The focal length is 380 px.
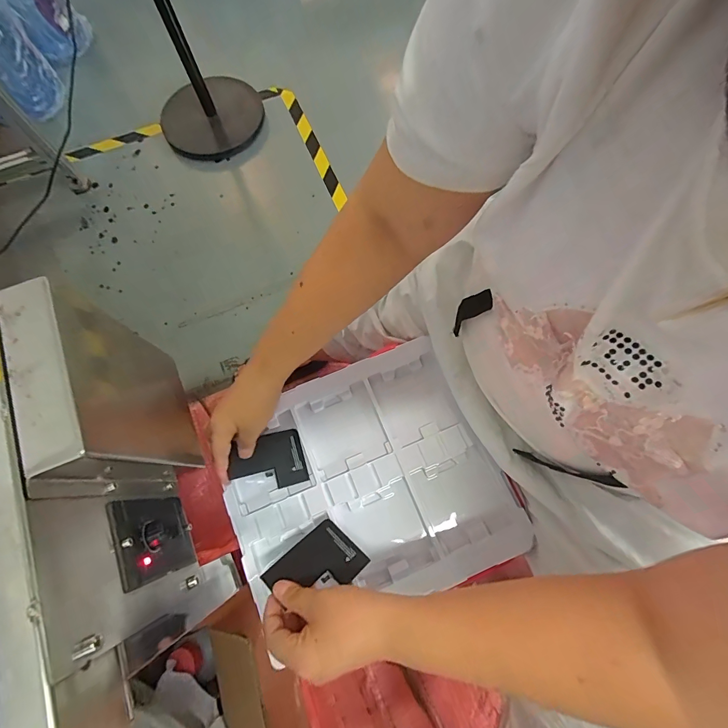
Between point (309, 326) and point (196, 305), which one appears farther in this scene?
point (196, 305)

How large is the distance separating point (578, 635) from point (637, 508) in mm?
165

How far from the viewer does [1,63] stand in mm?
1108

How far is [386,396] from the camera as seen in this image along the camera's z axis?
0.491m

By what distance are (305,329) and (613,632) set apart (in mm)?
312

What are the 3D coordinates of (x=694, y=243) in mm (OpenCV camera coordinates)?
(143, -52, 164)

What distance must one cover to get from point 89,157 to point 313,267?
1347 mm

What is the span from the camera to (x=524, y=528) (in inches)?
16.94

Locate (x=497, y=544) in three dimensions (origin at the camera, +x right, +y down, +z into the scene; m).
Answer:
(0.151, 0.204, 0.430)

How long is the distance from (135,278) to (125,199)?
11.85 inches

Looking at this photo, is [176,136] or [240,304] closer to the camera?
[240,304]

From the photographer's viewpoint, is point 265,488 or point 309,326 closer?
point 309,326

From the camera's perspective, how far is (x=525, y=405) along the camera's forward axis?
361 mm

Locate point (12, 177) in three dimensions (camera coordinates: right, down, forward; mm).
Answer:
(-970, -516, 1049)

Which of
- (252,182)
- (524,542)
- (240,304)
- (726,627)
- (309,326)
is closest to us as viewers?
(726,627)

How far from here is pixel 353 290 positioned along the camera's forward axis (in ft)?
1.130

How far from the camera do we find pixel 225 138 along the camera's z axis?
1217mm

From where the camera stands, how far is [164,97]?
1912mm

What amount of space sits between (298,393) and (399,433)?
5.41 inches

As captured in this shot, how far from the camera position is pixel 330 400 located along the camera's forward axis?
49.0 centimetres

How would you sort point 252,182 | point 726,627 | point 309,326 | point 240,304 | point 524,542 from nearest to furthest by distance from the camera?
point 726,627
point 309,326
point 524,542
point 240,304
point 252,182

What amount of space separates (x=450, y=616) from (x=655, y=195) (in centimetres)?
28.5

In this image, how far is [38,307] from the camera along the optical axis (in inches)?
9.31
